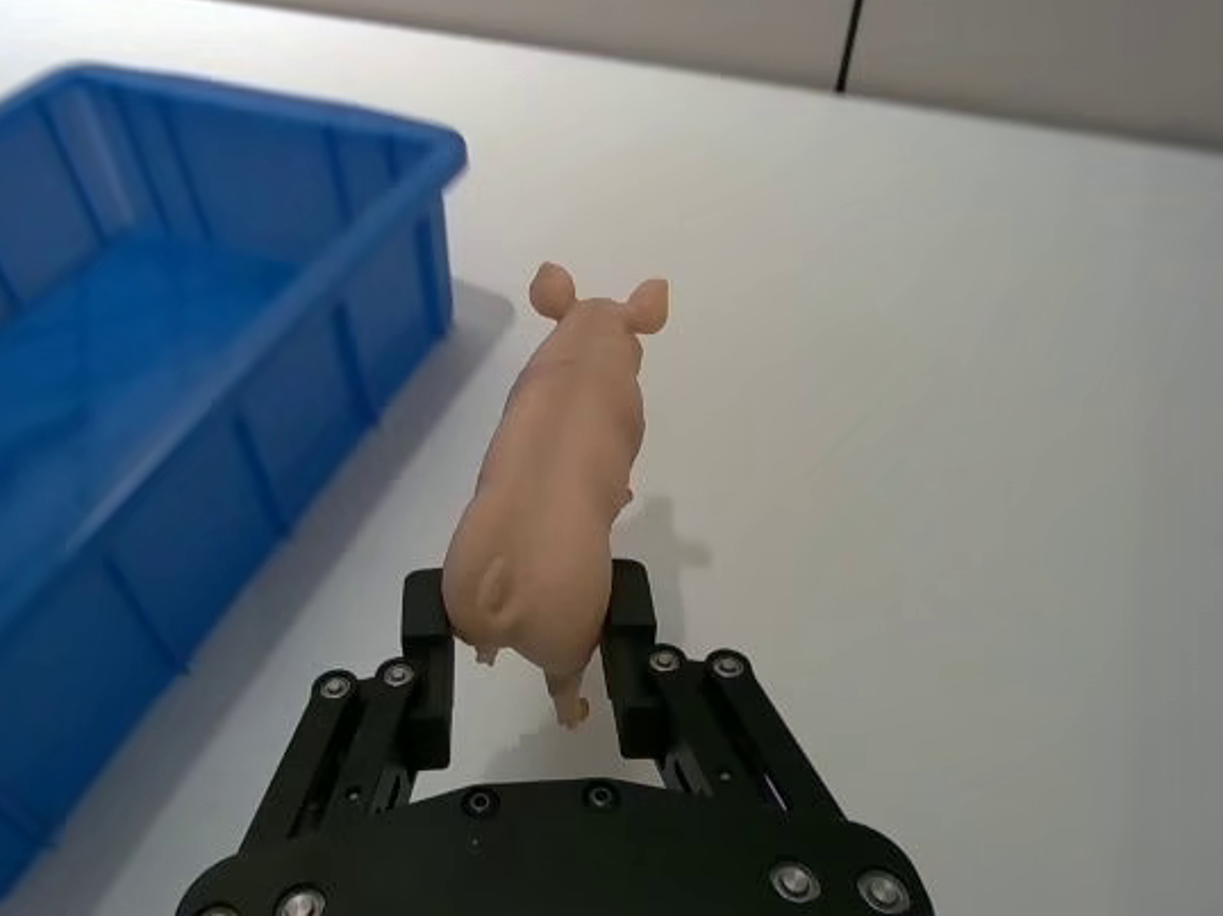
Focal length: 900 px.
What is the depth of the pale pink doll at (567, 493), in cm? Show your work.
Physical span: about 2.8 cm
Endpoints: (477, 475), (627, 505)
Span in the image = sqrt((627 - 477)^2 + (505 - 475)^2) = 153 px
Depth = focal length * physical span / span in the image = 900 * 2.8 / 153 = 16.5 cm
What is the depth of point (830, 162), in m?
0.390
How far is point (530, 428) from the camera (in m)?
0.167
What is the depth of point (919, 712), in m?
0.213
